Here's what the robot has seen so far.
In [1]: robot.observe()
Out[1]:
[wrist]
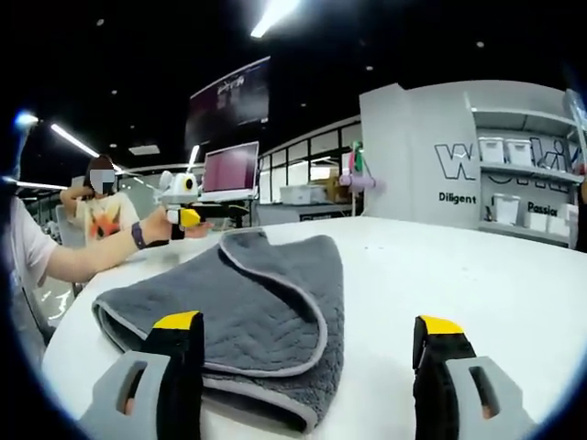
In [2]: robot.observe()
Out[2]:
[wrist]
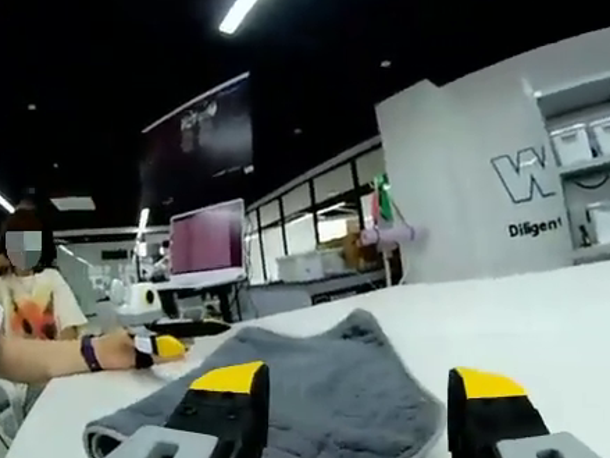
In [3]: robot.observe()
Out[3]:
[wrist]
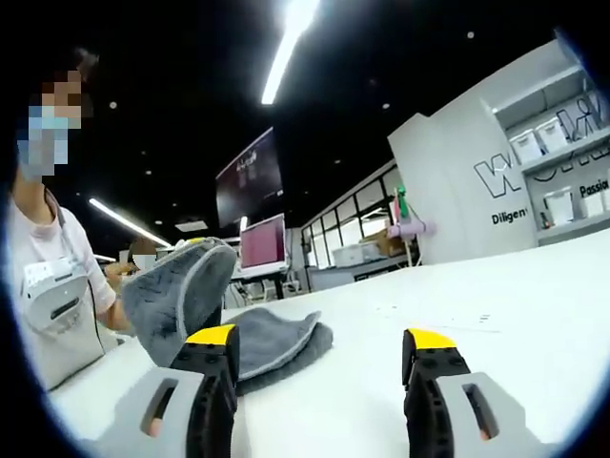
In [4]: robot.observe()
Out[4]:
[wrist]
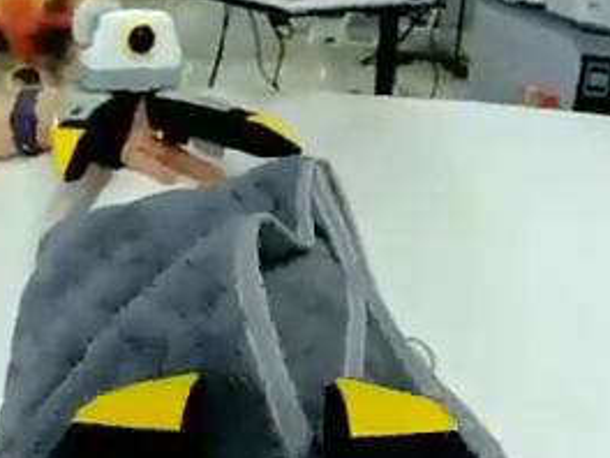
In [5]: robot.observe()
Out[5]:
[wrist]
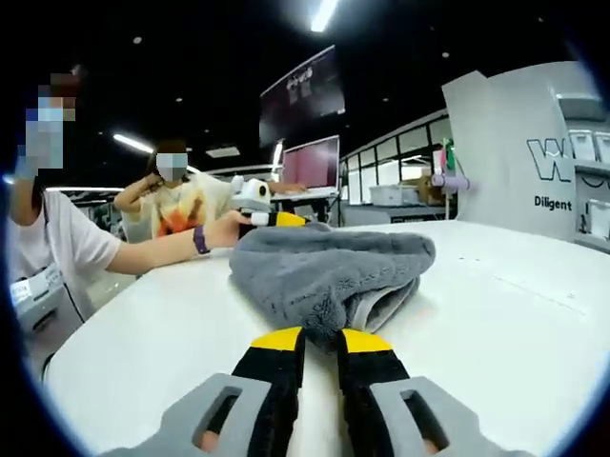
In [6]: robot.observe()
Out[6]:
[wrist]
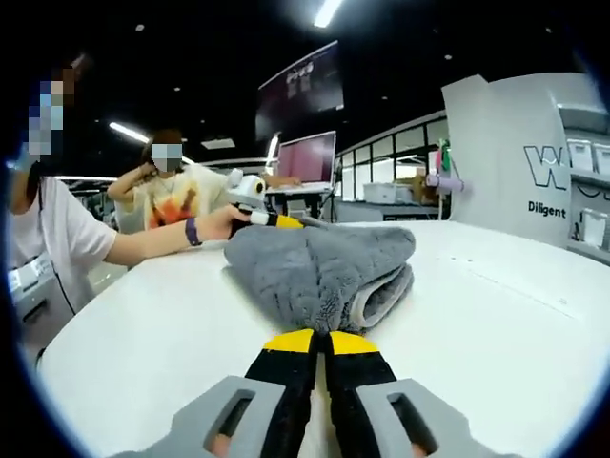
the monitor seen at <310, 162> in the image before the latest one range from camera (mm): 877
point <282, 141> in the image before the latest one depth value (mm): 895
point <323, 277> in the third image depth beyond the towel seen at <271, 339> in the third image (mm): 2557
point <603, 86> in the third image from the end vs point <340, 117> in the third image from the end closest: point <340, 117> in the third image from the end
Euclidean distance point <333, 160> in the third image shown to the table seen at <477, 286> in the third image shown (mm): 3517
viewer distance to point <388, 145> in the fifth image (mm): 4532
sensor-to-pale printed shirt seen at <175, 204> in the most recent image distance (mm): 796
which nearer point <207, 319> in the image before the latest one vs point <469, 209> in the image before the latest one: point <207, 319> in the image before the latest one
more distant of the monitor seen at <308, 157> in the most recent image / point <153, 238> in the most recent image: monitor seen at <308, 157> in the most recent image
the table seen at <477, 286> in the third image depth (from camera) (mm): 325
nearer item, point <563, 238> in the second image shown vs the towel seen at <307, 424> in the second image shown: towel seen at <307, 424> in the second image shown
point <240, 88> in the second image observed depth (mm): 885
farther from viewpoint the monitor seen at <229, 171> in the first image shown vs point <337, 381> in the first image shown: monitor seen at <229, 171> in the first image shown
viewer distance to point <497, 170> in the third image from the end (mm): 446
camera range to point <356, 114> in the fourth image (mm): 561
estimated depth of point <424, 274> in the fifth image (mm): 263
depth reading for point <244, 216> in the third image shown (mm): 989
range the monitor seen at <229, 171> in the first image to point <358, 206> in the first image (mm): 2286
